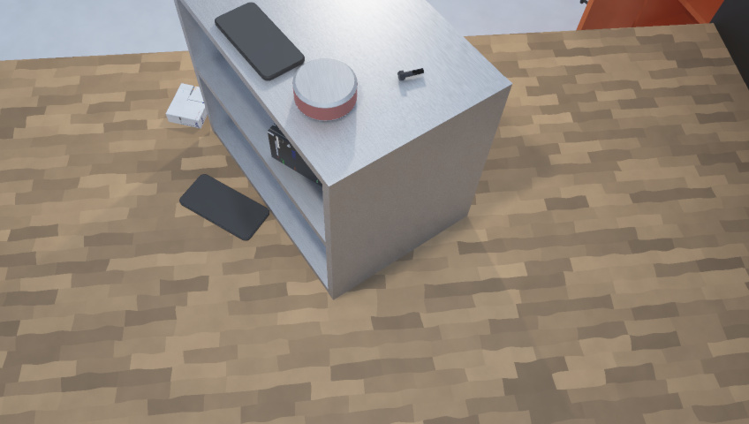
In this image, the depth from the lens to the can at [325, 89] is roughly 81.8 cm.
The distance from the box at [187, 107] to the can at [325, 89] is 55.4 cm.
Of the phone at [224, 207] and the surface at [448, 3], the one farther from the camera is the surface at [448, 3].
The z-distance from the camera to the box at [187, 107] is 127.3 cm.
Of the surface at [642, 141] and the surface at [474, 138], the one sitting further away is the surface at [642, 141].
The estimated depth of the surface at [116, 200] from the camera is 118.9 cm.
